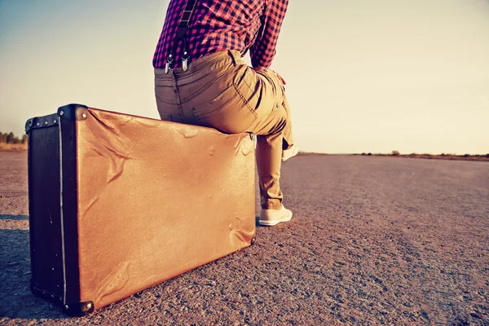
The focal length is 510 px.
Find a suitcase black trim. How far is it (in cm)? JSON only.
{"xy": [66, 209], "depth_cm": 112.5}
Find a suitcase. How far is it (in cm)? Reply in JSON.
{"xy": [130, 202], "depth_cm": 122.0}
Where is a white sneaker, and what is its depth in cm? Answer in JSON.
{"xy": [275, 216], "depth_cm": 195.3}
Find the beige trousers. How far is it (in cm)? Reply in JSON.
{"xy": [231, 109], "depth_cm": 152.8}
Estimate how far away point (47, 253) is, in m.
1.187
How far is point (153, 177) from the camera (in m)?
1.272
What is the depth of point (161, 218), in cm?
130.2
